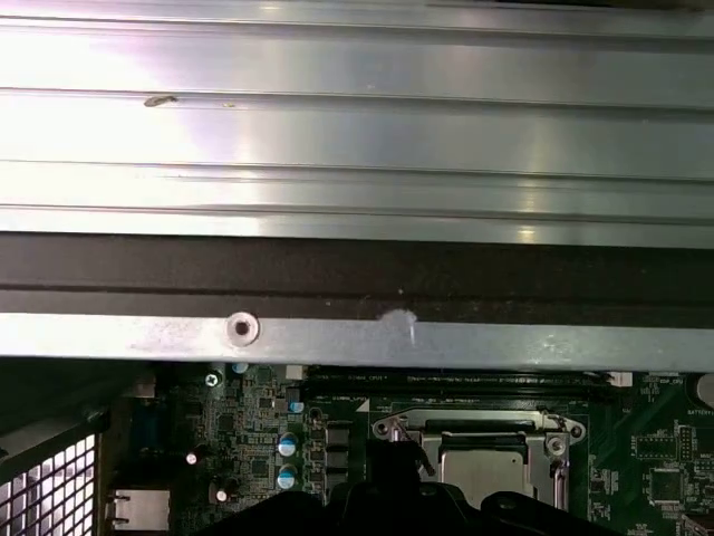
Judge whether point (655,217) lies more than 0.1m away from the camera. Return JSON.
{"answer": true}
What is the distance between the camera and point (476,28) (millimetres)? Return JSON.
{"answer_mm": 247}
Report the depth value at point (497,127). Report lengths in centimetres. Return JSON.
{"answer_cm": 25.1}
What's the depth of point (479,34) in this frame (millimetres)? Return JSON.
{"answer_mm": 248}
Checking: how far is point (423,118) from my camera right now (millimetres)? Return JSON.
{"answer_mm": 250}
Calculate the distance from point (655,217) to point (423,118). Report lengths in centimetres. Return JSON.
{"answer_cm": 14.5}
